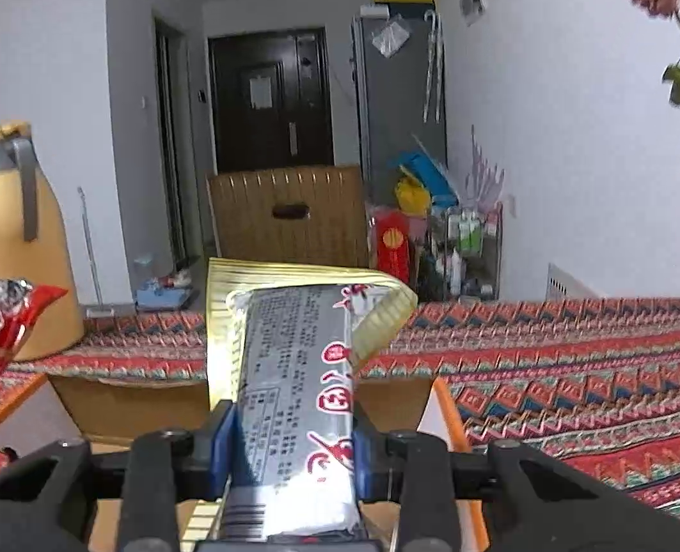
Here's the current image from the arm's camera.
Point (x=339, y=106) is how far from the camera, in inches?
178.2 in
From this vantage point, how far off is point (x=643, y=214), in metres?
0.935 m
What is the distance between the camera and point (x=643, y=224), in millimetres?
944 mm
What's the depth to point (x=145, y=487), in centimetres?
6.8 cm
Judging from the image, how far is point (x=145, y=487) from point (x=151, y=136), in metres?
3.371 m
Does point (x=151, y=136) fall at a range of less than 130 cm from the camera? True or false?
False
